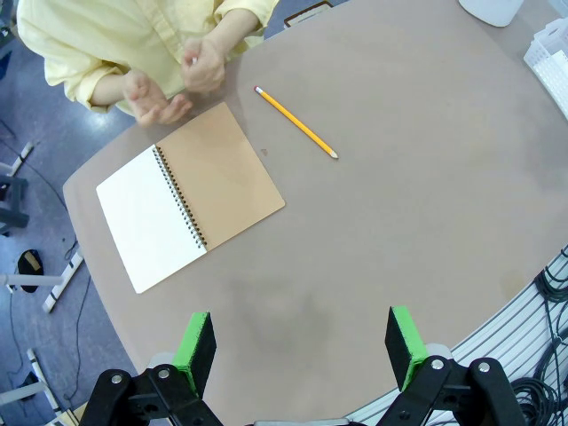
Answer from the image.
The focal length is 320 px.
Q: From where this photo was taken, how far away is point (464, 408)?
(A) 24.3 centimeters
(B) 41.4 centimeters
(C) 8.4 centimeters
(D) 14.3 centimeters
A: (C) 8.4 centimeters
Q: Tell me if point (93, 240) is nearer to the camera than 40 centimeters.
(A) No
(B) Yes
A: (A) No
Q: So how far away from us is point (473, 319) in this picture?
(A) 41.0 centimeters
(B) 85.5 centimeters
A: (A) 41.0 centimeters
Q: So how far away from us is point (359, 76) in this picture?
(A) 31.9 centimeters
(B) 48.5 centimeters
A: (B) 48.5 centimeters
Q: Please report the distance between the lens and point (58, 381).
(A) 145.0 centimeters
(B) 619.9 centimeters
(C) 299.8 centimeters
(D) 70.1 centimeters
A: (A) 145.0 centimeters
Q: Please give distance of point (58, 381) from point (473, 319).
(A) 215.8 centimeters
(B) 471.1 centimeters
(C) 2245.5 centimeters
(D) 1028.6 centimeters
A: (A) 215.8 centimeters
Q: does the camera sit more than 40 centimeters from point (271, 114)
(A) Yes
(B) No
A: (A) Yes
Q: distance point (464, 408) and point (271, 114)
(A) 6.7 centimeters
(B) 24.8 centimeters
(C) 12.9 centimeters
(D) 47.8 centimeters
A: (D) 47.8 centimeters
